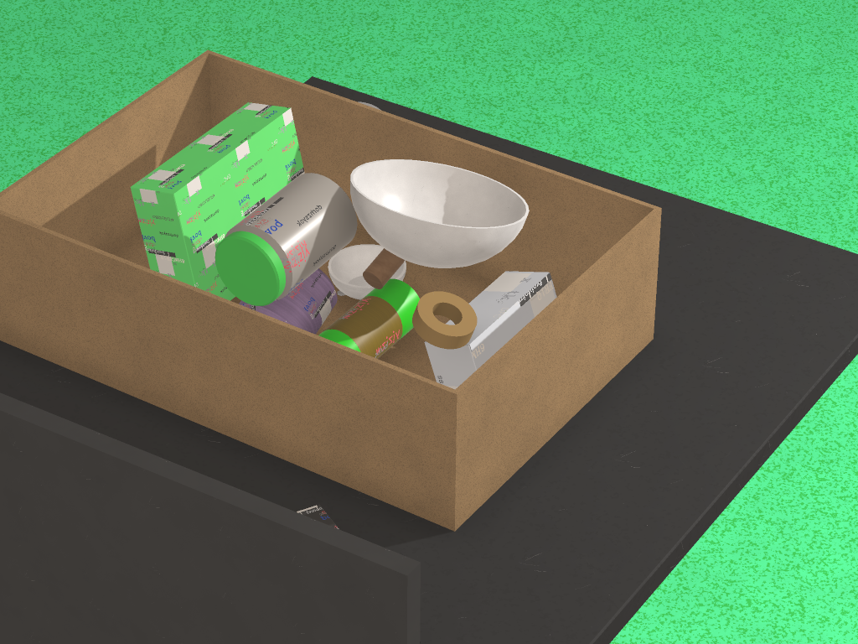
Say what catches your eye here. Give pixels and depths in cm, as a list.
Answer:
- bowl (437, 204): 318.6 cm

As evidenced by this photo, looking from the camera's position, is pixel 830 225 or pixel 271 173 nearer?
pixel 271 173

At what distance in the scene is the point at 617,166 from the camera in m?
4.77

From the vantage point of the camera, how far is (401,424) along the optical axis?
2.89 metres

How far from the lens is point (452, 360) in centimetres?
302.0

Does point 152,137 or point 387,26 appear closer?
point 152,137

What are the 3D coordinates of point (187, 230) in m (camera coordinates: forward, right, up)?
(3.143, -0.260, 0.099)

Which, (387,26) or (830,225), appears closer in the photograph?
(830,225)

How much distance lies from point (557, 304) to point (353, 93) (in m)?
0.75

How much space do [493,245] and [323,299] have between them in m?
0.20

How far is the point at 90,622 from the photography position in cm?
260.2

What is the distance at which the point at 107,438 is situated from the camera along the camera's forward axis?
8.162 ft

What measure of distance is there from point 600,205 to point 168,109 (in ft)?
1.74

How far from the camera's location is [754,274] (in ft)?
10.83

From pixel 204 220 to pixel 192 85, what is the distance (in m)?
0.25

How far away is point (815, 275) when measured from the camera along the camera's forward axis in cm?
330.0

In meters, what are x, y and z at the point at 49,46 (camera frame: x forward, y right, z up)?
(5.080, -0.660, 0.478)

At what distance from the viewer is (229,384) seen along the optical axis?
300.6 cm
